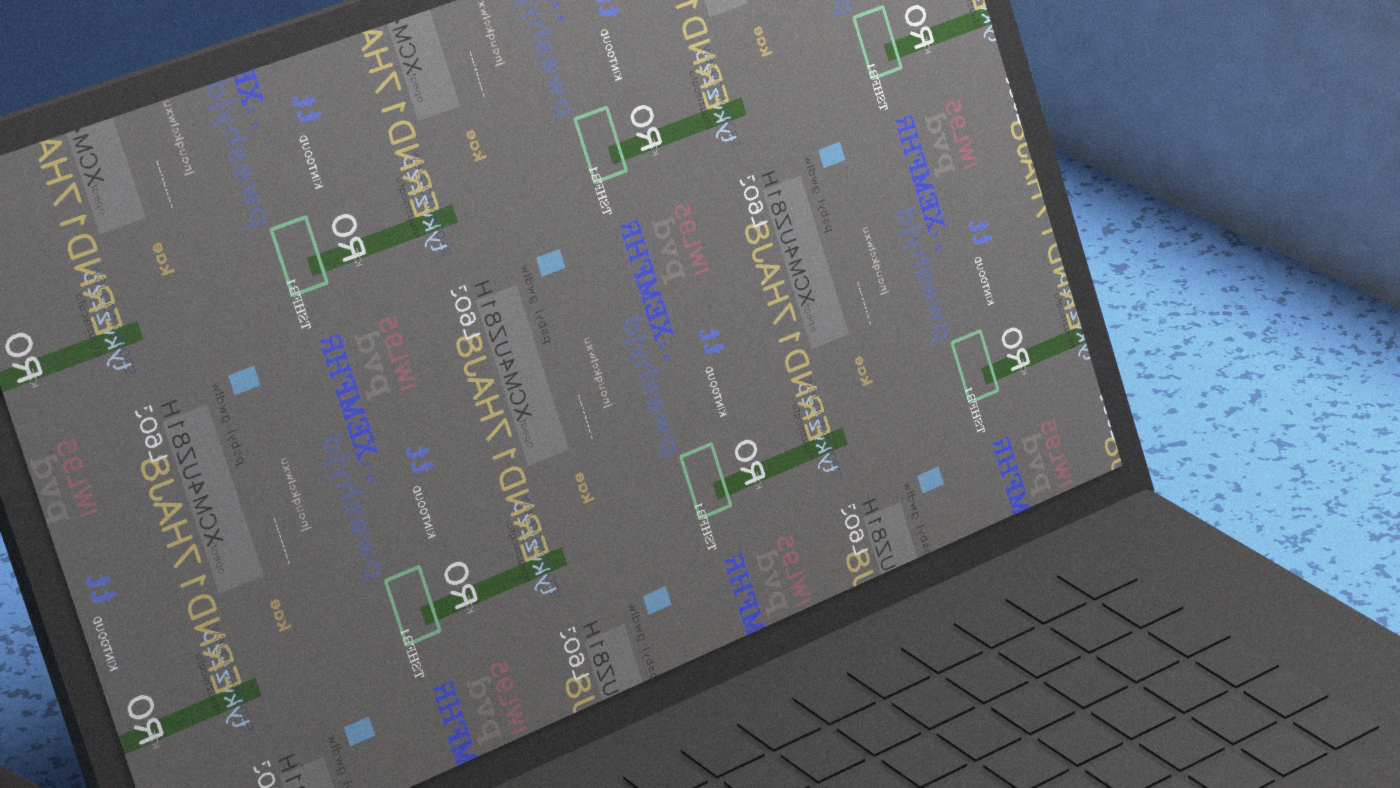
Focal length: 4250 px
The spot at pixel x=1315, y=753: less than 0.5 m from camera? no
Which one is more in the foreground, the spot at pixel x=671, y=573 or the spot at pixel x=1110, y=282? the spot at pixel x=671, y=573
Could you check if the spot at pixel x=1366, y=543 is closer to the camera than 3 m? yes
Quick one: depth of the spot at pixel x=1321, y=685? around 1.149 m
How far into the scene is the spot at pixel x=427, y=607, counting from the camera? around 1.112 m
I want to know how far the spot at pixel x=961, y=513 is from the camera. around 1.204 m
